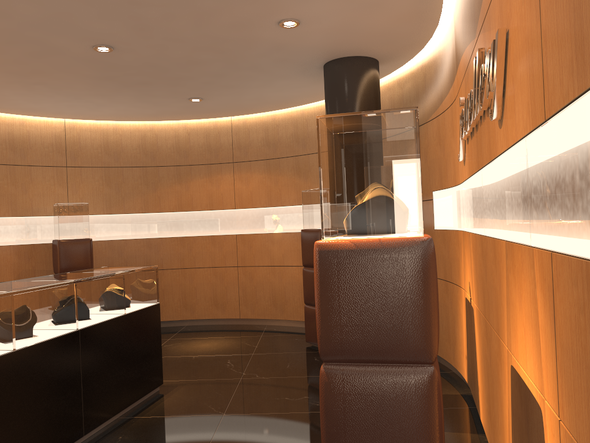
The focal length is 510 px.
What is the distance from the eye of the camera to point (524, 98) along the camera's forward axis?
1846mm

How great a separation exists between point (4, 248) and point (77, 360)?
4310 mm

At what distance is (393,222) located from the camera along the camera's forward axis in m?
1.99

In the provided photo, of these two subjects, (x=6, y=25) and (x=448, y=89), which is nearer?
(x=6, y=25)

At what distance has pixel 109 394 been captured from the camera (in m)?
4.16

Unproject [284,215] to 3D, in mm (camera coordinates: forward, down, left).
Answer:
(7861, -93, 164)

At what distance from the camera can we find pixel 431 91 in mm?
5321

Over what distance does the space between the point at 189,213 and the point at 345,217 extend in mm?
6533

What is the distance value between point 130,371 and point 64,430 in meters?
0.89

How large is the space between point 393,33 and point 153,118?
14.6 feet

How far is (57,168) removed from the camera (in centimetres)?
773

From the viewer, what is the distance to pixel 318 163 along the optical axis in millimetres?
2055

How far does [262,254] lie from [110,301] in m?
3.92

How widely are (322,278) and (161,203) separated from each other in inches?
262

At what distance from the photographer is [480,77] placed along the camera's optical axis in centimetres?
263

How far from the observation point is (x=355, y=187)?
2.02 metres

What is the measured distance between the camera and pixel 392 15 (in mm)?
4368

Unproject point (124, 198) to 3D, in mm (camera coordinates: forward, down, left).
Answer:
(8138, -362, 2712)

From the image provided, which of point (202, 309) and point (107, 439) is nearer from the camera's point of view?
point (107, 439)

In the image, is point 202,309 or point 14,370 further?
point 202,309

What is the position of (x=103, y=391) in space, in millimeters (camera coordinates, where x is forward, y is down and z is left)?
(4090, 1363, 1529)

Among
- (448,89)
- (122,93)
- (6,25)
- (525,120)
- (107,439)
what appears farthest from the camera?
(122,93)

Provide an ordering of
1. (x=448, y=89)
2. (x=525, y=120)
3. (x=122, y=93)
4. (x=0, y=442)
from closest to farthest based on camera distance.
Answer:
(x=525, y=120) → (x=0, y=442) → (x=448, y=89) → (x=122, y=93)
